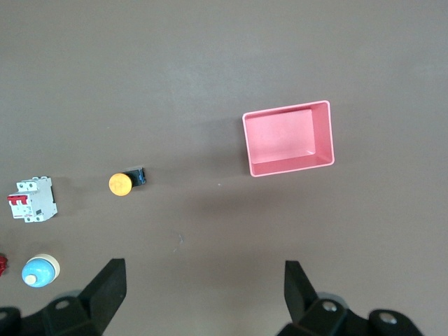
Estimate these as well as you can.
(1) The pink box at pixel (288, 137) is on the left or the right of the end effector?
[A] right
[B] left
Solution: A
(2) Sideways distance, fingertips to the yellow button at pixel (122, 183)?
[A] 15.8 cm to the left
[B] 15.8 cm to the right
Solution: A
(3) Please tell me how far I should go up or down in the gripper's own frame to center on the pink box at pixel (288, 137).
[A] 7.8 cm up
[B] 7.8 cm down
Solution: A
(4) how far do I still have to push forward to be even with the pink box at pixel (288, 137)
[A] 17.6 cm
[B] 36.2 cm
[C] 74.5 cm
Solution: B
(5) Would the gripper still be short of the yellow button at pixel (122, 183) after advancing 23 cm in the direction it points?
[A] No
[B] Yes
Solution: B
